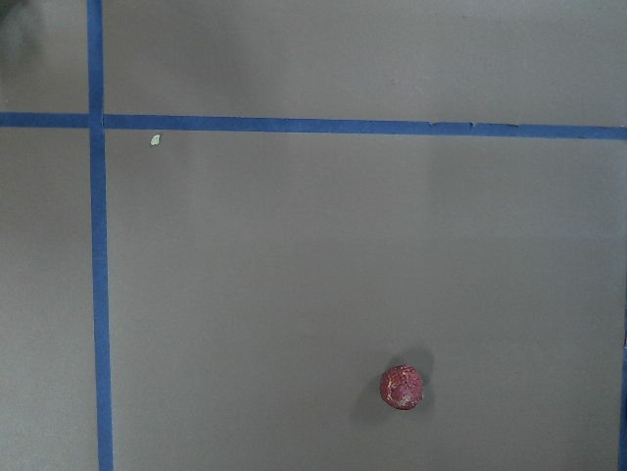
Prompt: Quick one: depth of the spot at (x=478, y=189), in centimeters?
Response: 33.9 cm

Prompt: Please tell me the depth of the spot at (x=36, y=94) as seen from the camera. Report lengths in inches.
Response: 11.8 in

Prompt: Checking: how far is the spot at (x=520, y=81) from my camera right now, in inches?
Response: 13.3 in

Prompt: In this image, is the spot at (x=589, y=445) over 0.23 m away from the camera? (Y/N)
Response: Y

